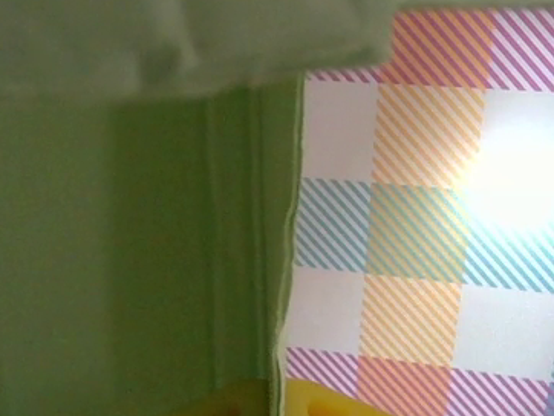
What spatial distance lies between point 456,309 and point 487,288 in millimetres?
34

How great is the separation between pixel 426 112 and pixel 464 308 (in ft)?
0.603

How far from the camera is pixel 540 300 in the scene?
53.6 centimetres

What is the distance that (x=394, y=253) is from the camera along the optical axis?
1.808 feet

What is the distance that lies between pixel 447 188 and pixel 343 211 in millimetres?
93

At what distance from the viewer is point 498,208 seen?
0.519 meters

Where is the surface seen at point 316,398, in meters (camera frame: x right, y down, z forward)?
(0.005, 0.026, 0.084)

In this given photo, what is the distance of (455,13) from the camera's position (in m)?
0.478

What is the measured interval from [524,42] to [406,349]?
0.295 metres

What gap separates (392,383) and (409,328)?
6.3cm

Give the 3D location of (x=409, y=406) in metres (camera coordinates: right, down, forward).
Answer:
(0.129, 0.194, 0.597)

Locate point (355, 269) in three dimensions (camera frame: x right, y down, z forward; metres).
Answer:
(0.073, 0.057, 0.564)

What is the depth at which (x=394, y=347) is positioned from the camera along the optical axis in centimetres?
58.1

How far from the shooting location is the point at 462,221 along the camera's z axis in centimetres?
52.9

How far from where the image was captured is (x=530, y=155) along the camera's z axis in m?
0.500

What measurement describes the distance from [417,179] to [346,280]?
4.61 inches

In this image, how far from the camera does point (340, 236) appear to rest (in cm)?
55.7

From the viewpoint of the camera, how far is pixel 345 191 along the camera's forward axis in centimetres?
54.2
